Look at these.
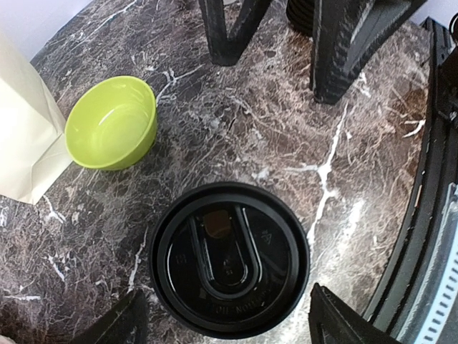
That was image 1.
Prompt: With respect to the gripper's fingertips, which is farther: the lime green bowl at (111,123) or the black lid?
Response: lime green bowl

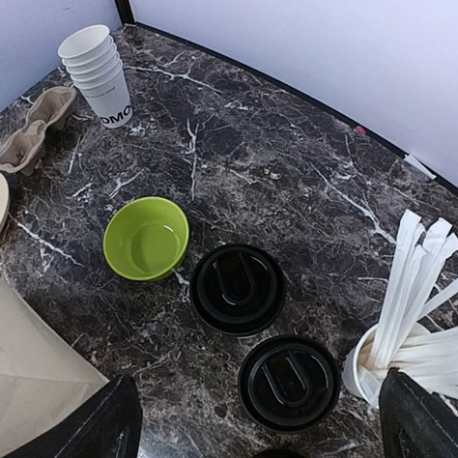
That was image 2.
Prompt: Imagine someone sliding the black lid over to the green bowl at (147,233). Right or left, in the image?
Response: left

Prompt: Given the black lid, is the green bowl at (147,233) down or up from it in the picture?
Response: up

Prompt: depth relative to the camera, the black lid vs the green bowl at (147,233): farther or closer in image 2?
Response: closer

